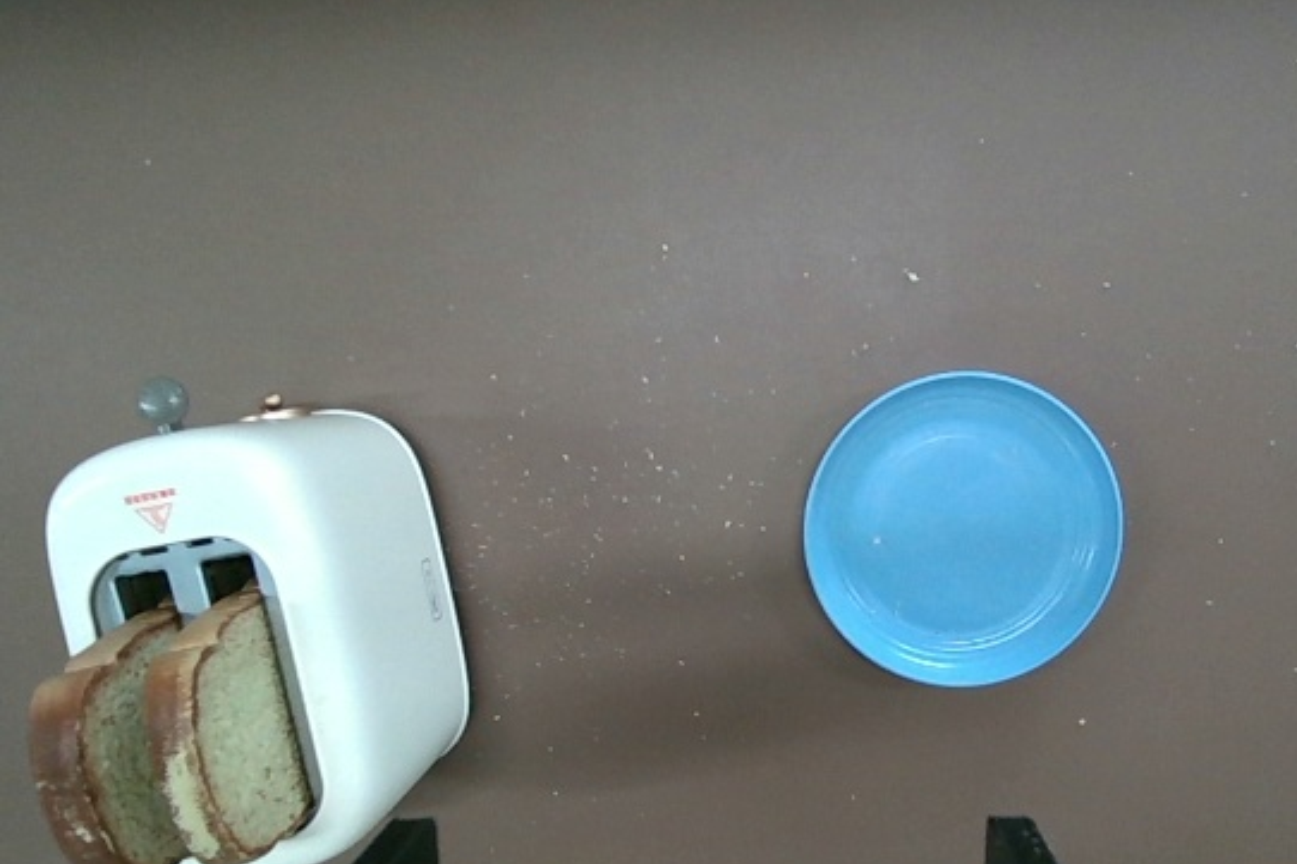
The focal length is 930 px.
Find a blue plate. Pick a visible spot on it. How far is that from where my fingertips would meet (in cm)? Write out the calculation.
Where the fingertips would meet: pixel (715, 837), depth ≈ 16.4 cm
Blue plate: pixel (965, 499), depth ≈ 58.9 cm
Forward = object depth − fingertip depth = 58.9 − 16.4 = 42.5 cm
Right of the fingertips ≈ 13.2 cm
Down from the fingertips ≈ -5.4 cm
Straight-line distance = √(forward² + right² + down²) = √(42.5² + 13.2² + (-5.4)²) = 44.8 cm
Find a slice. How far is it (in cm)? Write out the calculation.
Location: (235, 788)
Edges: (193, 621), (253, 858)
Size in the image = √((253 − 193)² + (858 − 621)²) = 244 px
Physical size ≈ 10.4 cm
Depth = focal length × physical size ÷ size in the image = 930 × 10.4 ÷ 244 = 39.6 cm
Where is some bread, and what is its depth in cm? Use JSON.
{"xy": [104, 805], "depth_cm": 37.2}
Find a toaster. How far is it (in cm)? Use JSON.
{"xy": [305, 501], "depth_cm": 43.8}
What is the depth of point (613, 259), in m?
0.574
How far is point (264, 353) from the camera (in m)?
0.577
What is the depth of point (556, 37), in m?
0.558
